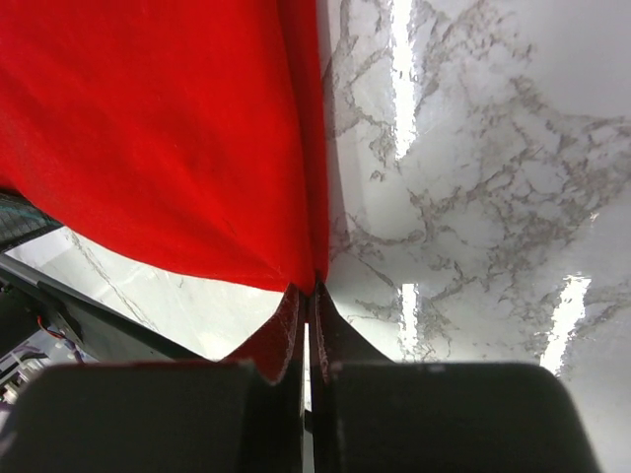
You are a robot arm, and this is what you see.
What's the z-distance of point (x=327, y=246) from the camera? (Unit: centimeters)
13.1 centimeters
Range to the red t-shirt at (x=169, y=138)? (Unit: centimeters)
13.2 centimeters
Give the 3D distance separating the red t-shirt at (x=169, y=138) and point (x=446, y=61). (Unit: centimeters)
9.3 centimeters
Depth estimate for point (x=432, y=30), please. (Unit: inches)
3.1 inches
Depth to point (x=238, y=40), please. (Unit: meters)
0.096 meters
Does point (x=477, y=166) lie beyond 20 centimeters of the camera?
nope
